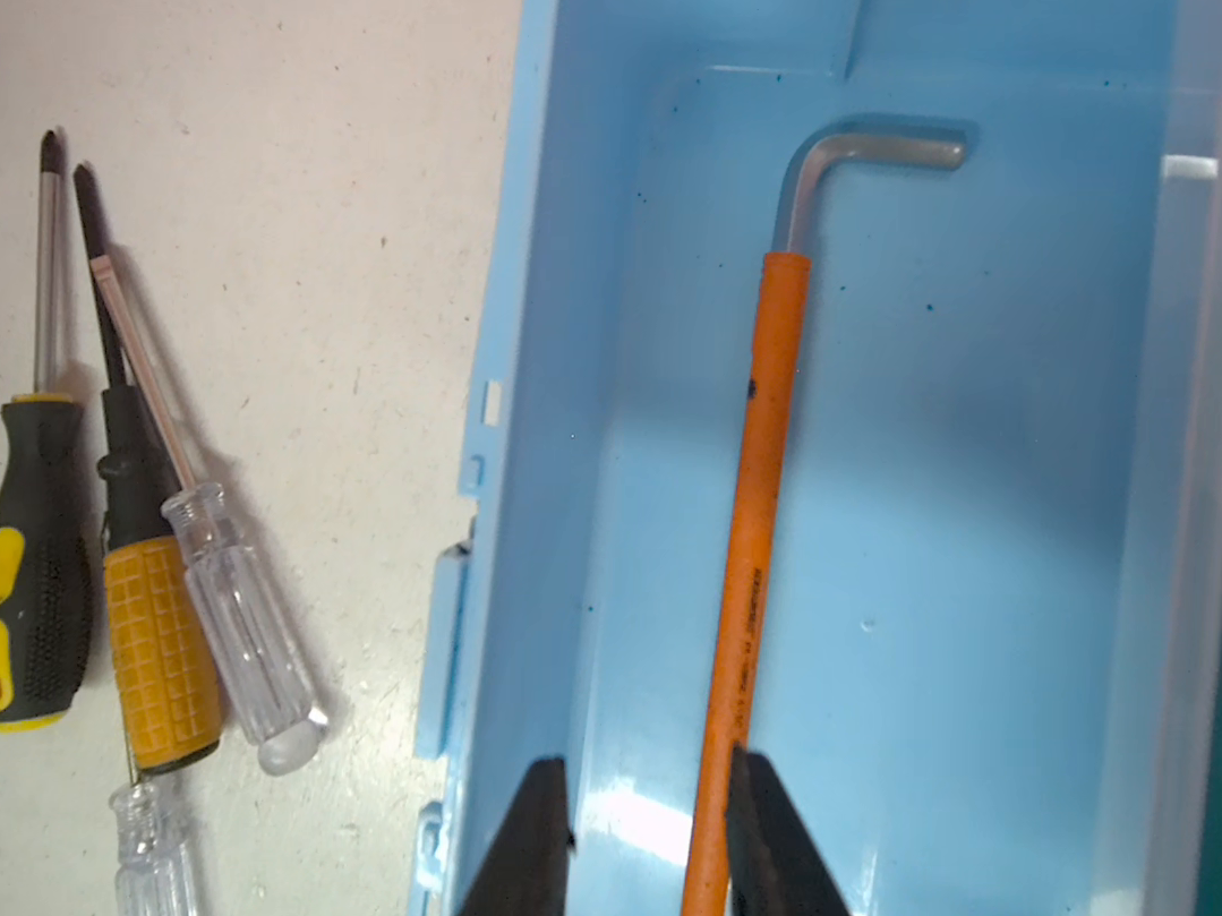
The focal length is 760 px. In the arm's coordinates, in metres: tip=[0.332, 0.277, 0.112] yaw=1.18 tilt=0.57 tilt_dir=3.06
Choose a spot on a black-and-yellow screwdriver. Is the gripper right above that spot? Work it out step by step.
Black-and-yellow screwdriver: at (33, 597)
Going straight down, the gripper lands at: (702, 612)
Error right in the picture ≈ -0.175 m
Error up in the picture ≈ 0.002 m
Picture right, in the arm's axes = (cos(yaw), sin(yaw)) = (cos(1.18), sin(1.18)) = (0.381, 0.925)
Picture up, in the arm's axes = (-sin(yaw), cos(yaw)) = (-0.925, 0.381)
Move = error right × picture right + error up × picture up = -0.175 × (0.381, 0.925) + 0.002 × (-0.925, 0.381) = (-0.069, -0.161) m
Target = tip + move = (0.332, 0.277) + (-0.069, -0.161) = (0.263, 0.116) m
Length of the move = √((-0.069)² + (-0.161)²) = 0.175 m
Lined up (within 0.02 m)? 0.175 ≥ 0.02, so no
